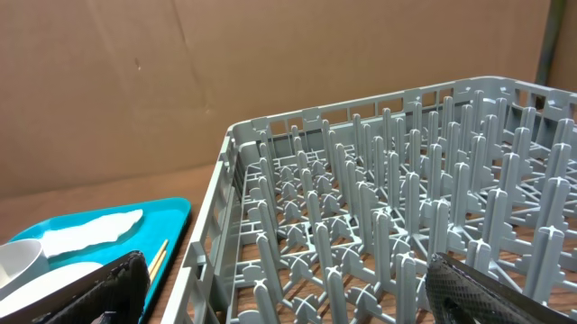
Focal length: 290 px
Prompt: Check if point 81,31 is closer to camera than point 127,132. Yes or no?
Response: Yes.

Prompt: the camera and point 494,212 more than 20 inches apart? Yes or no?
Response: No.

Prompt: How far does point 488,16 lie from the point of view of this shot (inches)? No need to be exact. Answer in a sentence.
Response: Point 488,16 lies at roughly 21 inches from the camera.

Prompt: From the camera's point of view, is point 425,188 or point 320,40 farther away? Answer in a sentence.
Response: Looking at point 320,40 and point 425,188, the one further back is point 320,40.

Prompt: At what distance from the camera does point 110,79 appear (inches)? No need to be exact. Answer in a sentence.
Response: Point 110,79 lies at roughly 22 inches from the camera.

